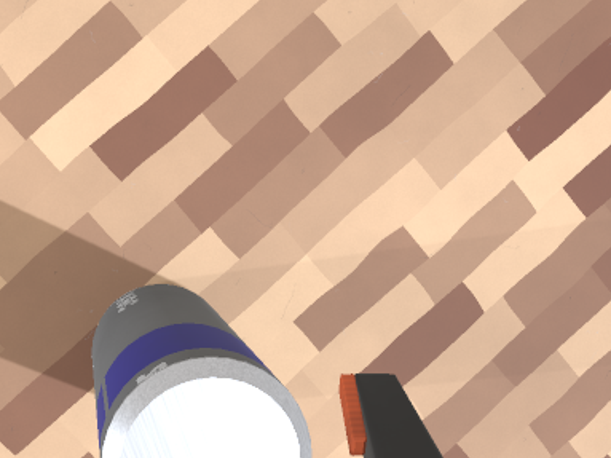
Question: Gripper pointing at the surface at <106, 409> with under 3 cm of offset from its axis? True or false?
Answer: false

Question: Gripper pointing at the can with under 2 cm of offset from its axis? True or false?
Answer: false

Question: i need the depth for the can
Answer in cm. Number only.
Answer: 20.7

Question: How much reach is still needed along the approach axis to get level with the surface at <106, 409>? Answer in cm. Number only.
Answer: 5.1

Question: Is the fingertip distance to the surface at <506, 305> shorter than 36 cm? True or false?
Answer: true

